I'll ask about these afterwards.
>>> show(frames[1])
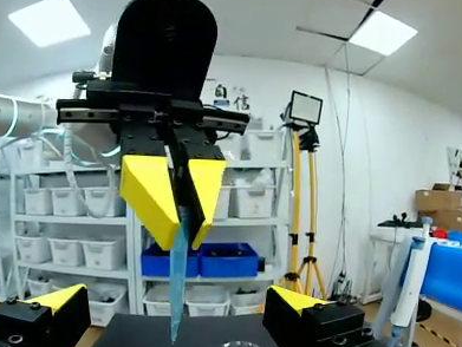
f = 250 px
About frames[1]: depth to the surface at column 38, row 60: 1.9 meters
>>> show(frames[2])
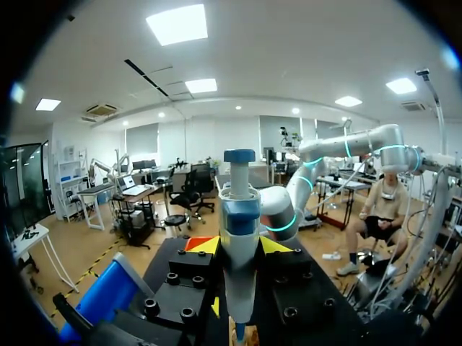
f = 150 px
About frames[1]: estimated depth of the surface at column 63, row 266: 1.6 meters
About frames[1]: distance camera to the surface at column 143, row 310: 1.6 meters
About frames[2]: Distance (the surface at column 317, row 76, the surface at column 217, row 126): 3.7 meters
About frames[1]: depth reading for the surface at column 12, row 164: 1.6 meters
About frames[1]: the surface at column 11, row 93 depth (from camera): 2.2 meters
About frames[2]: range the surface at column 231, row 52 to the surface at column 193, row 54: 0.5 meters
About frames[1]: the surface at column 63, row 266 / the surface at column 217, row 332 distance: 1.7 meters
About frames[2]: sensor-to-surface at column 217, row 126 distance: 5.0 meters
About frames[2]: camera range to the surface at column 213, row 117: 4.9 meters
